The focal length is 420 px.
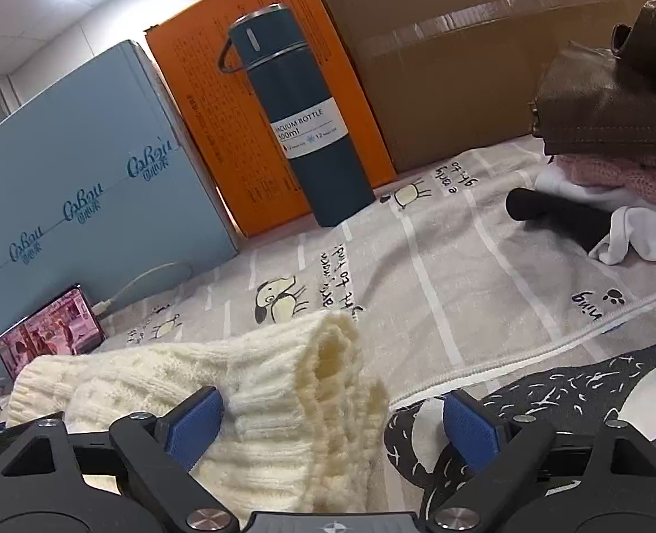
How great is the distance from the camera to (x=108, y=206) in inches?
16.04

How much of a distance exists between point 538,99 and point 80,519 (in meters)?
0.236

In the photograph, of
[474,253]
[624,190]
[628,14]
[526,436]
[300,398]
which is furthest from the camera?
[628,14]

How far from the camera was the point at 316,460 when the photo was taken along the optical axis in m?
0.105

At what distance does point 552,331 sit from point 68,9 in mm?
4407

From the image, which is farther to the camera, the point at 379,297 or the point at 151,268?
the point at 151,268

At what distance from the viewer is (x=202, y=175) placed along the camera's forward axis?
441mm

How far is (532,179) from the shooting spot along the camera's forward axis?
274 millimetres

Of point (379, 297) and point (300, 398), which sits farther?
point (379, 297)

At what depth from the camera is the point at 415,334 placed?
206 millimetres

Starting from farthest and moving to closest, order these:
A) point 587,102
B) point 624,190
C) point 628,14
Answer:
point 628,14
point 624,190
point 587,102

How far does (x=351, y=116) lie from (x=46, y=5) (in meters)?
3.805

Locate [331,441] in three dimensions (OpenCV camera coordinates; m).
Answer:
(0.001, 0.048, 0.110)

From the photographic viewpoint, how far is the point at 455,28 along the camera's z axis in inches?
15.55

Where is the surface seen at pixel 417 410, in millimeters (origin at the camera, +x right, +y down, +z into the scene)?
(37, 58, 163)

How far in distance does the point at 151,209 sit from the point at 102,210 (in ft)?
0.185

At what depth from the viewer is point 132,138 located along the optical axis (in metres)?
0.396

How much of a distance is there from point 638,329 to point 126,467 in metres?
0.187

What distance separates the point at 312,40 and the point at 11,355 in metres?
0.504

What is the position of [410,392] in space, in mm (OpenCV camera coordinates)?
(36, 54, 174)

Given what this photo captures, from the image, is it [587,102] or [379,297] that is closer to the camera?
[587,102]

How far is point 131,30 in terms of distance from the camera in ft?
10.924

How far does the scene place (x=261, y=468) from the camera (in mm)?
109
